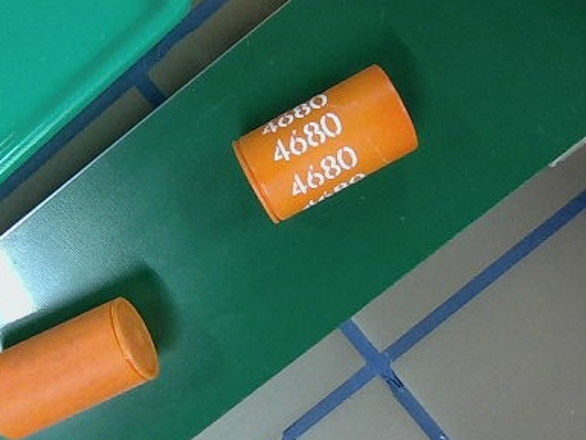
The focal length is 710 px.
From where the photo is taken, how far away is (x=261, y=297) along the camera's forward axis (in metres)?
0.38

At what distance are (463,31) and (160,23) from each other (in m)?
0.16

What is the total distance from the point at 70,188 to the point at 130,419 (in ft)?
0.43

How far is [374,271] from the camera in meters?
0.38

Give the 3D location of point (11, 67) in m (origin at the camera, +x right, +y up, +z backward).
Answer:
(-0.166, 0.089, -0.422)

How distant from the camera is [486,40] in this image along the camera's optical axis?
14.33 inches

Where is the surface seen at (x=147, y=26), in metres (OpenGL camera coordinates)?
(-0.081, 0.107, -0.396)

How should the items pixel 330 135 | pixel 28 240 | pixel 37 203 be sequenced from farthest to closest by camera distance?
pixel 37 203 > pixel 28 240 > pixel 330 135

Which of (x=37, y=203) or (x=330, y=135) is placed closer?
(x=330, y=135)

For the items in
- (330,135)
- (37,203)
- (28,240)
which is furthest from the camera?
(37,203)

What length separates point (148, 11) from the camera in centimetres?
41.0

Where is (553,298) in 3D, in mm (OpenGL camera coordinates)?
(170, -51, -456)

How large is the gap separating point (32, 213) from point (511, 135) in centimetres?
25.4

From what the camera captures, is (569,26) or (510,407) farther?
(510,407)

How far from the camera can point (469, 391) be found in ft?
1.52

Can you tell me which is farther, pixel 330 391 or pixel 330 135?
pixel 330 391

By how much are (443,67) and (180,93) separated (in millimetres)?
135

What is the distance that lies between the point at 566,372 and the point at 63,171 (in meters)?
0.35

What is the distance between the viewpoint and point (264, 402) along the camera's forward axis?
1.508 ft

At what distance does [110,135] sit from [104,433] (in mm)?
176

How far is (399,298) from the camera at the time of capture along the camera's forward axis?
1.485ft

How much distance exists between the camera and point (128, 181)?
370mm

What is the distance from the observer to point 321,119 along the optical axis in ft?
1.13
